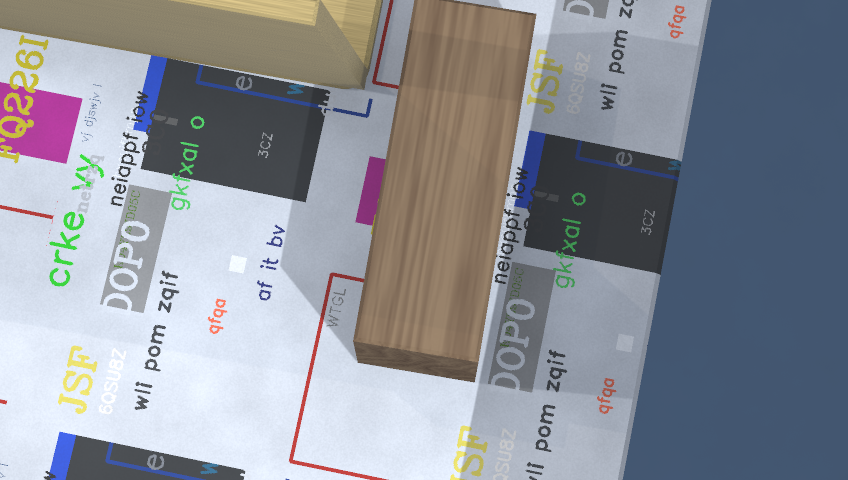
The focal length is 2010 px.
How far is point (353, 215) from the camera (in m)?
0.80
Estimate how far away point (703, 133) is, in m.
1.52
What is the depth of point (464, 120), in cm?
74.4
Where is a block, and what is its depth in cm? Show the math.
Pixel: (444, 189)
Endpoints: (382, 177), (505, 198)
Size in the image = sqrt((505 - 382)^2 + (198 - 177)^2) = 125 px
Actual size ≈ 4.6 cm
Distance from the camera = focal length * actual size / size in the image = 2010 * 4.6 / 125 = 74.0 cm
